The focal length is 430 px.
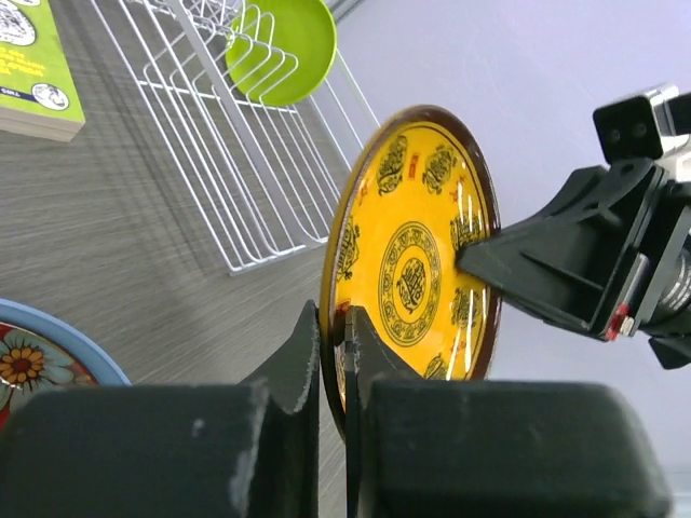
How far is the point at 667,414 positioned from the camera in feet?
2.28

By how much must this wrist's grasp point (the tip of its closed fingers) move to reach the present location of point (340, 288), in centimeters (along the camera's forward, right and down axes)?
(-0.1, 0.1, -0.9)

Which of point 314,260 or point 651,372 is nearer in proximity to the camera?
point 314,260

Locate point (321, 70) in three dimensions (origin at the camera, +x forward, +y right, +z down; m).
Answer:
(0.534, -0.032, -0.241)

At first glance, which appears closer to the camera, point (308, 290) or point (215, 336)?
point (215, 336)

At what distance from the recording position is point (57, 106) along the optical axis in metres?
0.30

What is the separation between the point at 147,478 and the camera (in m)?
0.03

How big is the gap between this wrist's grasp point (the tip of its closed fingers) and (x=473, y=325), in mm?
110

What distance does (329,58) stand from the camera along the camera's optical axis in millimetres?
530

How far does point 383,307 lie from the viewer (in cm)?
17.6

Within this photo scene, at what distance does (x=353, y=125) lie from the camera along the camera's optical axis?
80.1cm

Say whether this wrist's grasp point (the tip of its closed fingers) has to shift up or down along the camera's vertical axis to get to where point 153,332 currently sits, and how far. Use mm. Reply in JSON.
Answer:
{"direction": "down", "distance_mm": 35}

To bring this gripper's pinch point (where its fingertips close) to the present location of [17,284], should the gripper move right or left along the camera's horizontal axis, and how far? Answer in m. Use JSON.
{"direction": "left", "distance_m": 0.195}

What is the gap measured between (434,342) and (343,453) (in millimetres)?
256

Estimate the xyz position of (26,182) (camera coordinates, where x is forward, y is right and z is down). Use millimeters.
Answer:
(284, -217, -53)

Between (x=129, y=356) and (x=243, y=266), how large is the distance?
14.2 cm

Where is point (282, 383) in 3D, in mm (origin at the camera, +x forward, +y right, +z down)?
(80, -12, 23)

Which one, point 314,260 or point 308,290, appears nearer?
point 308,290

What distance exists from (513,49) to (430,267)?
61.9 cm

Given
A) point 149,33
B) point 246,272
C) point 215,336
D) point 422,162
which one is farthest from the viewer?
point 149,33

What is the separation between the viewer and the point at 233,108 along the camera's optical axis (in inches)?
12.59

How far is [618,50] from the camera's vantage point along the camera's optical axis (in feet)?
2.02

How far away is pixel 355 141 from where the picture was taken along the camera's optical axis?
0.80 metres

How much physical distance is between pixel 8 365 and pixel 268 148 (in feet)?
1.30

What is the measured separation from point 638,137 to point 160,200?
1.191 ft

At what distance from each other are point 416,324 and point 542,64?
0.63 meters

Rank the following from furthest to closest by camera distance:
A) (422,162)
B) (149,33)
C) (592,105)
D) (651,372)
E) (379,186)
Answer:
(651,372) → (592,105) → (149,33) → (422,162) → (379,186)
